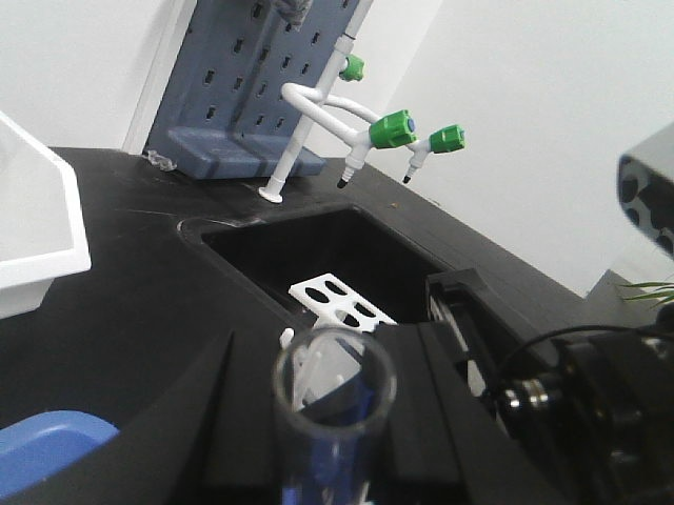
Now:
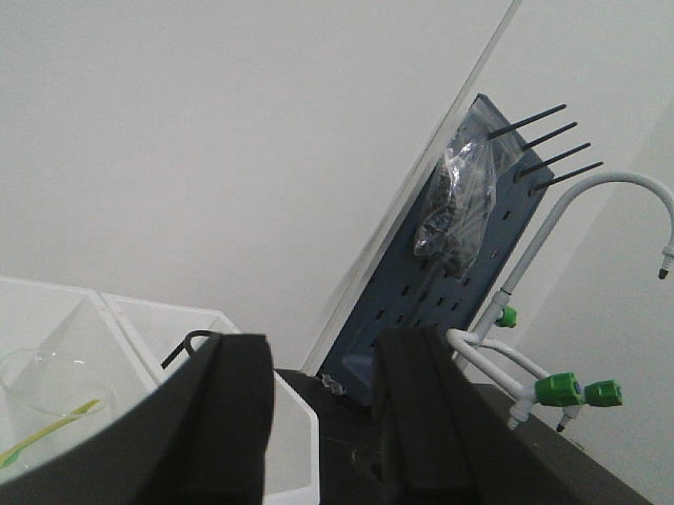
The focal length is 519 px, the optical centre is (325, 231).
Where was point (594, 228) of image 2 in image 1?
out of view
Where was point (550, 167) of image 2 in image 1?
out of view
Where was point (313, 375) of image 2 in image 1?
[137, 153]
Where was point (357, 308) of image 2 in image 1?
[177, 68]
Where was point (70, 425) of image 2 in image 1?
out of view
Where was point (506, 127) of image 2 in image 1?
out of view
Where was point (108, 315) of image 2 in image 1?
out of view
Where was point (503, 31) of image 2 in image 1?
out of view
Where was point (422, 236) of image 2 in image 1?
out of view
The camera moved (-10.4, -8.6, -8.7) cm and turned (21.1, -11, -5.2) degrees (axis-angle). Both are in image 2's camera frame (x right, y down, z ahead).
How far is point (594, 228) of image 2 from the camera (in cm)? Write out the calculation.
Match in image 1: out of view, so can't triangulate
Depth: about 135.4 cm
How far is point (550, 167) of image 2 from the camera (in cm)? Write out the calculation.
Match in image 1: out of view, so can't triangulate
Depth: about 106.5 cm
